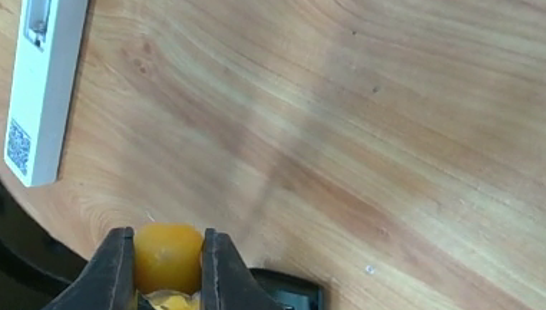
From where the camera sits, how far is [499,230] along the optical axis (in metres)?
0.200

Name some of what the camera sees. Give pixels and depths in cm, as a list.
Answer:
- screwdriver [166,249]: 12.6 cm

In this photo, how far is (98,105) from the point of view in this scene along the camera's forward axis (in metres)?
0.326

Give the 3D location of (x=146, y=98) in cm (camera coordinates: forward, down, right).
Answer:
(29.8, -2.8, -6.2)

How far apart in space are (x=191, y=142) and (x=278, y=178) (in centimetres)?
5.2

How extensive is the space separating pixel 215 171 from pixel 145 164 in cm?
5.1

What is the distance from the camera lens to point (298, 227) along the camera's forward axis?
0.249 metres

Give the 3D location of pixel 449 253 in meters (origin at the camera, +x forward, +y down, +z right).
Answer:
(0.211, 0.032, 0.056)

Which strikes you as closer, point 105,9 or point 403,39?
point 403,39

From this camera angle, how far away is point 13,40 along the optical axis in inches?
14.82

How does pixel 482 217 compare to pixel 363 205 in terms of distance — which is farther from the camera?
pixel 363 205

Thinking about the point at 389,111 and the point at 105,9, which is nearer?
the point at 389,111

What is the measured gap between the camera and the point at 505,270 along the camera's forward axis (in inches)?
7.88

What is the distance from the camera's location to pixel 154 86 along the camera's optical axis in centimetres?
29.4

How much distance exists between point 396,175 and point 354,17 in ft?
0.182

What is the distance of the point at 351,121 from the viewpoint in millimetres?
226

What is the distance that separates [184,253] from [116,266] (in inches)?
0.74

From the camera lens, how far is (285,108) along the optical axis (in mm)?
244
